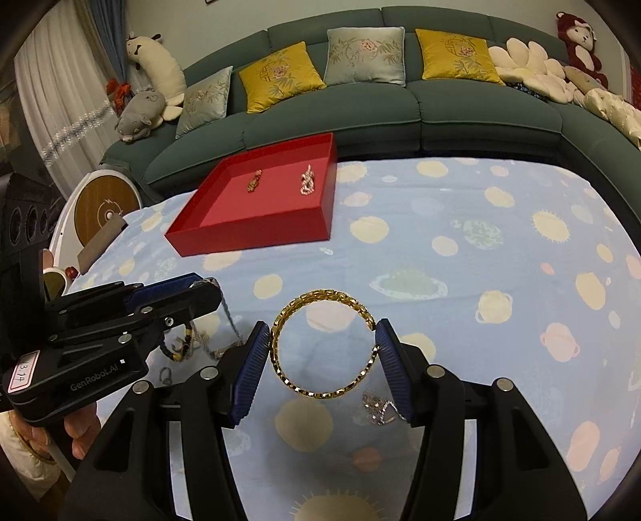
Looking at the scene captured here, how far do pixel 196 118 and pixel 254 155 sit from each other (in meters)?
1.107

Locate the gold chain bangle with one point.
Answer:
[320,345]

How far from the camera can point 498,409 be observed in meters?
0.046

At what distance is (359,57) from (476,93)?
57.9 centimetres

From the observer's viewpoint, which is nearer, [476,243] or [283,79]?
[476,243]

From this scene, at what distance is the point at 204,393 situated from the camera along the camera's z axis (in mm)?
61

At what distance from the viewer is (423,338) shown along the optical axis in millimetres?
183

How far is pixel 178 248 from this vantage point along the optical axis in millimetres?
327

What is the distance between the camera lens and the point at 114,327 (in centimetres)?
7.8

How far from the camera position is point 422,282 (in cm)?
22.0

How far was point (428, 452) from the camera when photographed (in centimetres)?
3.9

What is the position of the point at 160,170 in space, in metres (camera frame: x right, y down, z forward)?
(-0.848, -0.475, 1.044)

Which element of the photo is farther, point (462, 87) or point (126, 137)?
point (126, 137)

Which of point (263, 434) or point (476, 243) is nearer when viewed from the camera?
point (263, 434)

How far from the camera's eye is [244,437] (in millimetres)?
158

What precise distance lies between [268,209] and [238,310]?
0.581ft

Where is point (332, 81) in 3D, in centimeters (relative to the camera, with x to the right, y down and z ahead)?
(6.1, -90.7, 102.0)

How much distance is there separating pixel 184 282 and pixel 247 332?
0.098 m
